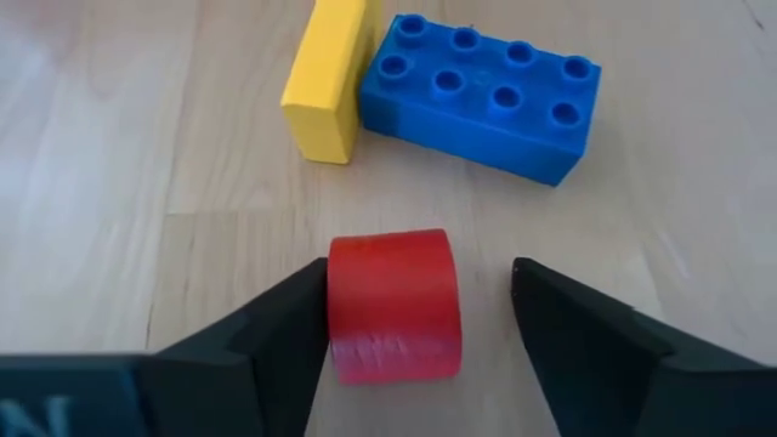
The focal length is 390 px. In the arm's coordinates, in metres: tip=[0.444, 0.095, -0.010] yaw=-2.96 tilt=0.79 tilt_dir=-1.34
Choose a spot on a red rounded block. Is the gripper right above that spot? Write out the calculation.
Red rounded block: pixel (393, 306)
Spot straight below the gripper: (424, 282)
Gap right in the image ≈ -0.007 m
Gap up in the image ≈ -0.011 m
Image right, in the arm's axes = (cos(yaw), sin(yaw)) = (cos(-2.96), sin(-2.96)) = (-0.984, -0.181)
Image up, in the arm's axes = (-sin(yaw), cos(yaw)) = (0.181, -0.984)
Move = gap right × image right + gap up × image up = -0.007 × (-0.984, -0.181) + (-0.011) × (0.181, -0.984) = (0.005, 0.012) m
Goal = tip + move = (0.444, 0.095) + (0.005, 0.012) = (0.449, 0.107) m
Length of the move = √(0.005² + 0.012²) = 0.013 m
Lined up (within 0.02 m)? 0.013 < 0.02, so yes
